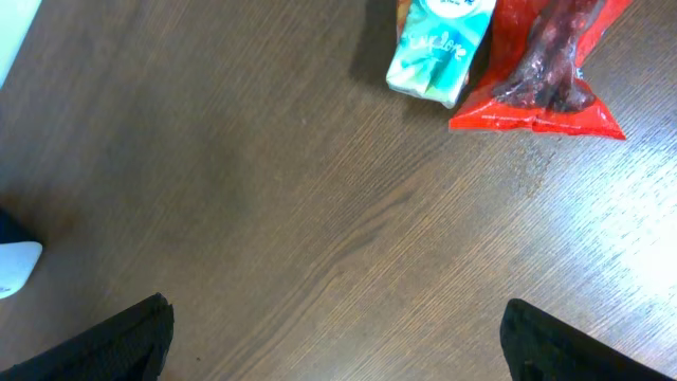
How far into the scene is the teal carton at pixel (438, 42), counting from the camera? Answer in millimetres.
234 mm.

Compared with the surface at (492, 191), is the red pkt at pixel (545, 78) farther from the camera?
Nope.

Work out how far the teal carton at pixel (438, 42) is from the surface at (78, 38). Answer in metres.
0.368 m.

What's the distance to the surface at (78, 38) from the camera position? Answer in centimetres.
35.9 cm.

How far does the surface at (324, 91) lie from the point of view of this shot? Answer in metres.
0.307 m.

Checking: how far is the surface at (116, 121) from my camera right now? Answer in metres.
0.359 m.

